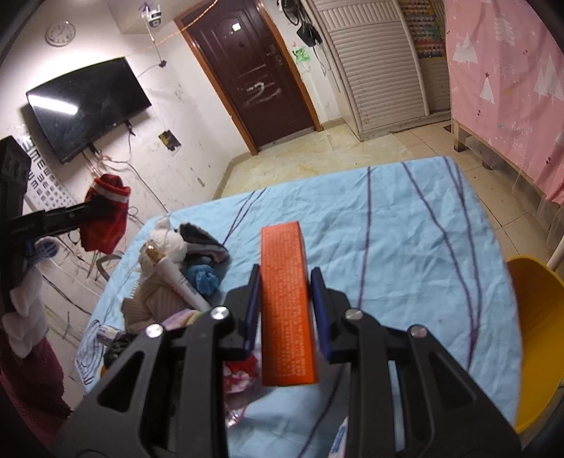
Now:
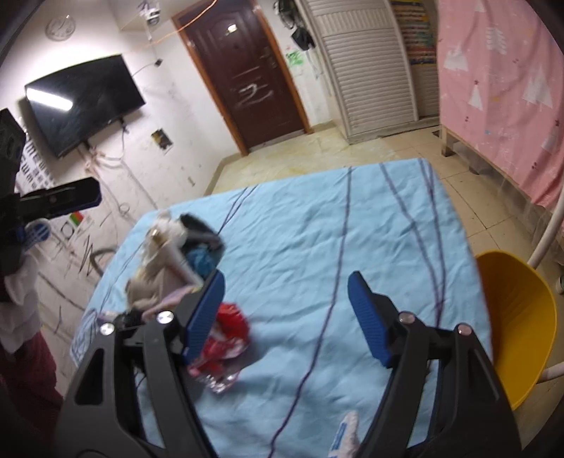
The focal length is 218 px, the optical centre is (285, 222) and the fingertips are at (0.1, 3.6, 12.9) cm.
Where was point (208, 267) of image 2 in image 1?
[210, 285]
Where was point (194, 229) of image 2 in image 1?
[194, 241]
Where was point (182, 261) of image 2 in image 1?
[181, 279]
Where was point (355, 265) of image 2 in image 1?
[380, 285]
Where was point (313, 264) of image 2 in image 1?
[331, 283]
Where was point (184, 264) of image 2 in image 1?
[183, 283]
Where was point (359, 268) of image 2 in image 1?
[386, 290]
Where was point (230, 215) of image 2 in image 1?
[236, 222]
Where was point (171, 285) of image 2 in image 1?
[170, 307]
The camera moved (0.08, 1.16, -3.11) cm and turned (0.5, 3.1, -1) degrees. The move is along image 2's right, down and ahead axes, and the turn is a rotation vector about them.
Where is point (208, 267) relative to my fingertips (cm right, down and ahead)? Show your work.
In image 1: (210, 285)
Lens distortion: too large to triangulate
Depth ≈ 21.9 cm
Right of the camera ≈ -8.3 cm
Down from the camera ≈ 4.8 cm
Offset = (right, down, depth) − fingertips = (-8.3, 4.8, 21.9) − (0.1, 3.6, 12.9) = (-8.4, 1.2, 9.0) cm
Between the fingers? no
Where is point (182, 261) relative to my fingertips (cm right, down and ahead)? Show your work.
In image 1: (181, 279)
Lens distortion: too large to triangulate
Depth ≈ 19.2 cm
Right of the camera ≈ -10.1 cm
Down from the camera ≈ 3.8 cm
Offset = (right, down, depth) − fingertips = (-10.1, 3.8, 19.2) − (0.1, 3.6, 12.9) = (-10.2, 0.2, 6.3) cm
Between the fingers? no
